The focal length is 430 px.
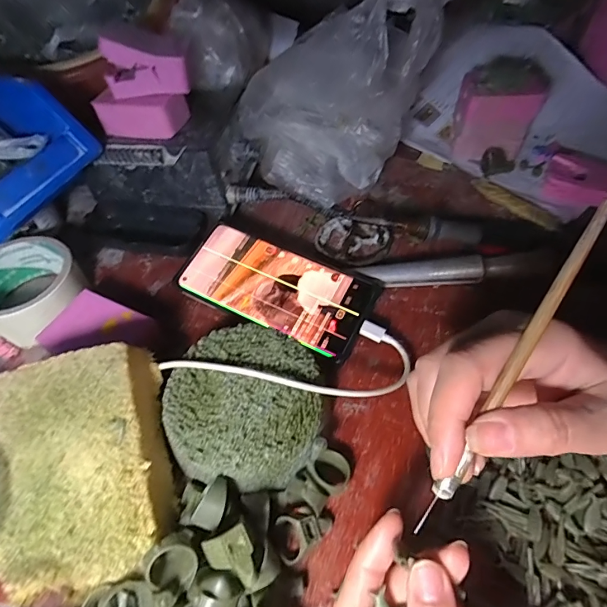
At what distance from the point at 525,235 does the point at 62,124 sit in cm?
41.5

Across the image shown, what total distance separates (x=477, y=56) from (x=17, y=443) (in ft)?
2.035

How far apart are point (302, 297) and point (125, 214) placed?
215mm

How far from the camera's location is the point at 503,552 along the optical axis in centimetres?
25.2

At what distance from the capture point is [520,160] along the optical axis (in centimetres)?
48.4

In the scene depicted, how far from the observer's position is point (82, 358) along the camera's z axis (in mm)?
258

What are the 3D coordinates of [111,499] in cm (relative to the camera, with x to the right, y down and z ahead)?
(-10.4, 10.7, 23.7)

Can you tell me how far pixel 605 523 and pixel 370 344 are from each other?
0.178 meters

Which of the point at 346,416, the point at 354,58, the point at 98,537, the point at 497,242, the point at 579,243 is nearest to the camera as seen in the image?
the point at 579,243

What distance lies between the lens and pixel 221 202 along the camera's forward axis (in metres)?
0.400

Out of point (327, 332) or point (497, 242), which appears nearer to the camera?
point (327, 332)

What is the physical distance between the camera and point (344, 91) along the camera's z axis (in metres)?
0.358

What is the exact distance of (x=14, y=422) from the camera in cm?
25.2

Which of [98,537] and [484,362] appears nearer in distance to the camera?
[484,362]

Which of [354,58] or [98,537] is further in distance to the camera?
[354,58]

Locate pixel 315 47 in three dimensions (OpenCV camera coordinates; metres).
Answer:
(0.010, -0.208, 0.348)

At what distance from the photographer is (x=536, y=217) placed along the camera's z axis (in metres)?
0.417

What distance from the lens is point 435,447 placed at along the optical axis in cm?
18.3

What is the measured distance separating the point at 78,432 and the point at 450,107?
0.516 metres

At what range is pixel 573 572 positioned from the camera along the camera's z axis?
238mm

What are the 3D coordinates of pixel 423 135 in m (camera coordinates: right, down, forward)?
(0.145, -0.204, 0.518)

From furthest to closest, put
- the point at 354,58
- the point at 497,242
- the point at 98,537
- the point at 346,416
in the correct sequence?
the point at 497,242 → the point at 354,58 → the point at 346,416 → the point at 98,537

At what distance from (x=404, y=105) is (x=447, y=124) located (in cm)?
19.2
